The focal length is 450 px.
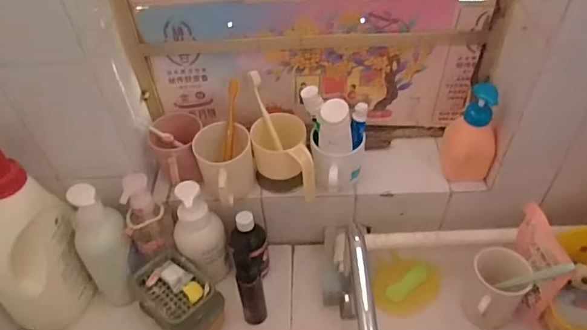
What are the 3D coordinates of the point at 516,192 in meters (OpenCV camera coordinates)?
(0.382, 0.047, 0.779)

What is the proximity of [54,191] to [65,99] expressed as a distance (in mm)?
170

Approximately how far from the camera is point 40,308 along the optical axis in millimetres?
638

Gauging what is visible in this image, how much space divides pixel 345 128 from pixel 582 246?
396mm

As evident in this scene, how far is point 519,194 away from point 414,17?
366 mm

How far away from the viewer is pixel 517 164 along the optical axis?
767 mm

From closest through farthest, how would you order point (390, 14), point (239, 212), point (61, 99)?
1. point (61, 99)
2. point (390, 14)
3. point (239, 212)

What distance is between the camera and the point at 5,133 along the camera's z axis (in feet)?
2.01

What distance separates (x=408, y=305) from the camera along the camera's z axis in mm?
702

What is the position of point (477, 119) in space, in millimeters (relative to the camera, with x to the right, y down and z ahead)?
(259, -64, 642)

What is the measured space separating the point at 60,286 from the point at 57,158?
0.612ft

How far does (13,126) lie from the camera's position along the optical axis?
0.60m

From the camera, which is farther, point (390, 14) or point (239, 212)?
point (239, 212)

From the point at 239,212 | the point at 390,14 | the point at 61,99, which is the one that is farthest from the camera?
the point at 239,212

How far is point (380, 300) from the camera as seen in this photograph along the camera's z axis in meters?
0.70

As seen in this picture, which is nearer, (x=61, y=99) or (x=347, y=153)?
(x=61, y=99)

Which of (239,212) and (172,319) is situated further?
(239,212)

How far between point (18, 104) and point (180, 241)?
0.944ft

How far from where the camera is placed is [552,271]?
0.59 metres

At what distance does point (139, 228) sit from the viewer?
67.6 centimetres

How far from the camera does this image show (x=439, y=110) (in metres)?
0.74

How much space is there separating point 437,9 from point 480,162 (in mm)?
244

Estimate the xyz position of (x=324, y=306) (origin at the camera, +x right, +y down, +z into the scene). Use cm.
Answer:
(4.7, 21.9, 70.1)
